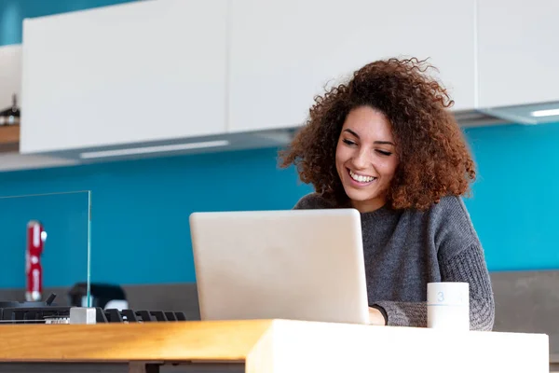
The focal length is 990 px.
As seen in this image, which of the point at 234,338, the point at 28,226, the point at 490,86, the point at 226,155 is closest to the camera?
the point at 234,338

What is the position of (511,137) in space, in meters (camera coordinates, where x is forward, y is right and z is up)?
(3.52, 0.82, 0.17)

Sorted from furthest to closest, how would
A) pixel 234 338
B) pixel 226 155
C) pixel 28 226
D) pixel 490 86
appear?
pixel 226 155 → pixel 490 86 → pixel 28 226 → pixel 234 338

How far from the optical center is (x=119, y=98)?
12.6ft

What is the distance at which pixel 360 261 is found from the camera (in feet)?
5.25

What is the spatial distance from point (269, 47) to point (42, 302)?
159 cm

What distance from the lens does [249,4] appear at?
3568 millimetres

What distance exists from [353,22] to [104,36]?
3.54 ft

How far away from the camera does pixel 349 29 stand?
3.34 metres

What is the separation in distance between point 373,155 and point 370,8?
3.52 feet

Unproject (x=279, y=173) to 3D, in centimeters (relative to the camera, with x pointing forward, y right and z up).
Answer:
(399, 0, 5)

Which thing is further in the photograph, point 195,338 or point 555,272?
point 555,272

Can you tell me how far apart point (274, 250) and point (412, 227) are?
30.1 inches

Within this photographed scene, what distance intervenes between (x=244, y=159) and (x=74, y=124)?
2.30 feet

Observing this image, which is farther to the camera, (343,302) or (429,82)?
(429,82)

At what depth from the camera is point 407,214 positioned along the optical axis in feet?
7.66

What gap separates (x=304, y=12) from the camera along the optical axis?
3438mm

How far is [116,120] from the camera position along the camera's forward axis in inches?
151

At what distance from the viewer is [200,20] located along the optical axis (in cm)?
366

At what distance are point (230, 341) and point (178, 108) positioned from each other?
2.45 meters

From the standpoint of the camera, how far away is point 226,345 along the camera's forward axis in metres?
1.31

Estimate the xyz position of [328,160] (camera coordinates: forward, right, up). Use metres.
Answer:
(2.55, 0.13, 0.07)

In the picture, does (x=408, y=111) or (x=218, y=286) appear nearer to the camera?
(x=218, y=286)
